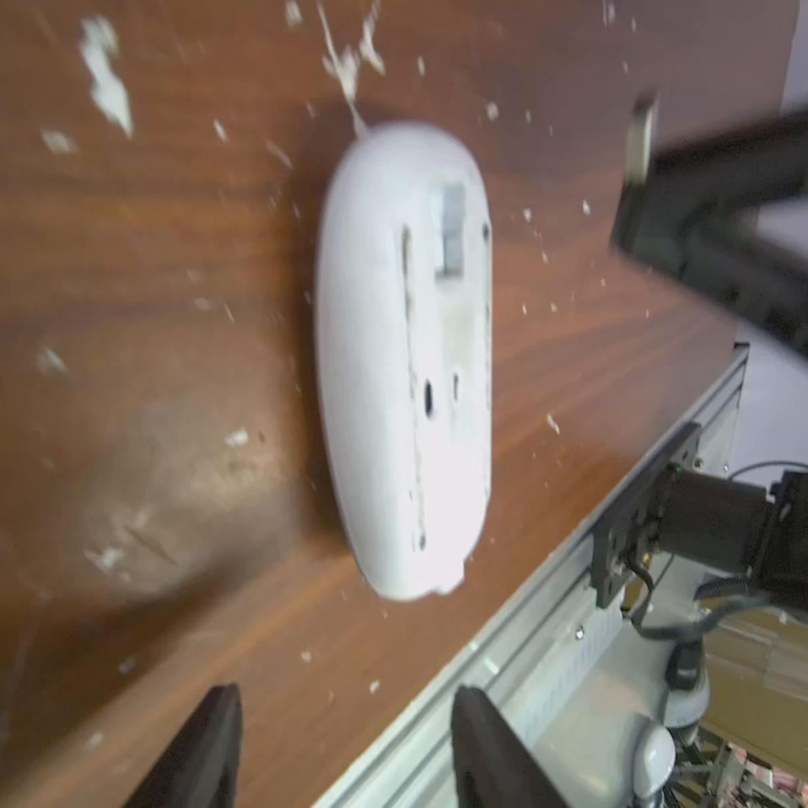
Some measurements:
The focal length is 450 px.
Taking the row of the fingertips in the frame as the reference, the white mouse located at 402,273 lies above it.
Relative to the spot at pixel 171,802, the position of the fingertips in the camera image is higher.
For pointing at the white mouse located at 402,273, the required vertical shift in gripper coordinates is up.
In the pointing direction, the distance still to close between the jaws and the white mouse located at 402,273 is 0.050 meters.
